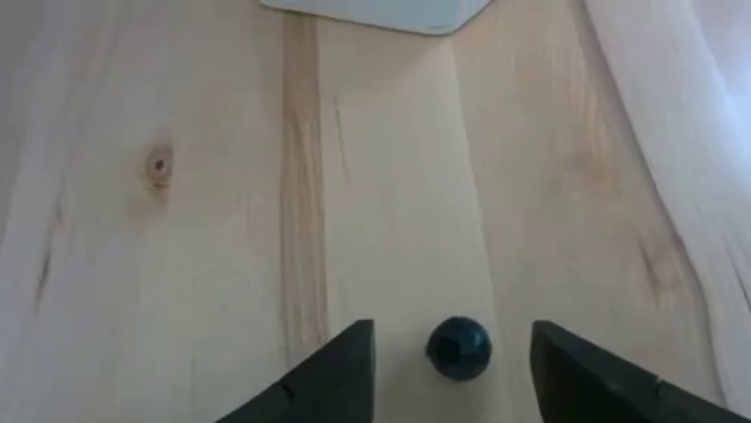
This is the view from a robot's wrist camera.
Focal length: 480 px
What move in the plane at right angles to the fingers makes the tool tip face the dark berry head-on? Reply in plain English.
The lateral and vertical move bringing the gripper in line with the dark berry is 0.1 cm to the left and 0.4 cm down.

